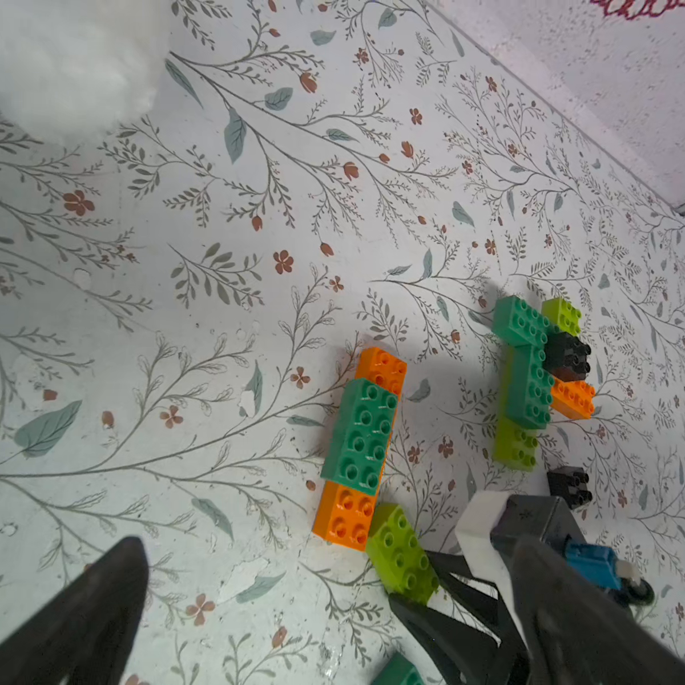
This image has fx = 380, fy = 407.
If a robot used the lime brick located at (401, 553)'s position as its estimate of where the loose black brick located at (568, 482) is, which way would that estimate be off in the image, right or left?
Left

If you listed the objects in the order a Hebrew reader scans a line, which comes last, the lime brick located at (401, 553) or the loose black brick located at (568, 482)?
The lime brick

